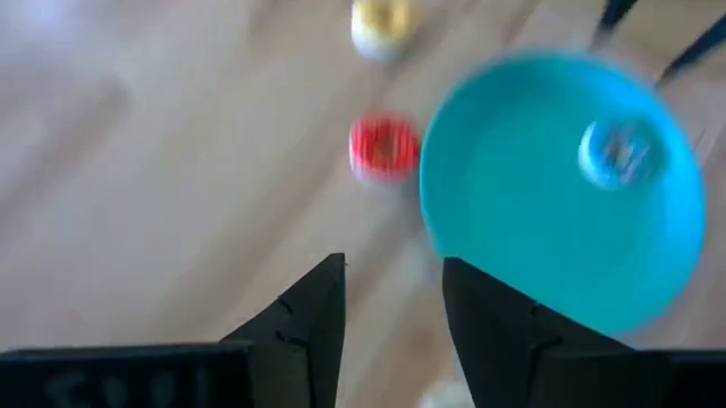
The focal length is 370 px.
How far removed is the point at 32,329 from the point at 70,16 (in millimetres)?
230

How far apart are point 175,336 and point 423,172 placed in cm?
20.7

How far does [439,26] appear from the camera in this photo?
317 millimetres

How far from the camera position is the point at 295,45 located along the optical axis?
0.30 m

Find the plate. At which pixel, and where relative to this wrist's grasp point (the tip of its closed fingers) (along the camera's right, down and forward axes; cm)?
[563, 194], offset (14.9, -3.0, 18.5)

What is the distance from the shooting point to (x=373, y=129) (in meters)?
0.28

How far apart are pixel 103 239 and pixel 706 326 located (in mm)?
466

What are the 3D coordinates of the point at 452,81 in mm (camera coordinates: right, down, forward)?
(72, -107, 309)

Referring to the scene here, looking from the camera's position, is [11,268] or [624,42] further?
[624,42]

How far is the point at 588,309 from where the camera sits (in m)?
0.27

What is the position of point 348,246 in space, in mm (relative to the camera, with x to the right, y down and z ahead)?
(-13, 29, 272)

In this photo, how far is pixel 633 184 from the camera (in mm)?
291

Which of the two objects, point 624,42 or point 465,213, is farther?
point 624,42

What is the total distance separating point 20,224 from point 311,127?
8.25 inches

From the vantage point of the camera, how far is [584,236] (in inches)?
11.34

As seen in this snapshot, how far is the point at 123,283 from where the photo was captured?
24.8cm

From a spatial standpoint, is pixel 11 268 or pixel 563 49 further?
pixel 563 49

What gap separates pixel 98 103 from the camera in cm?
26.9
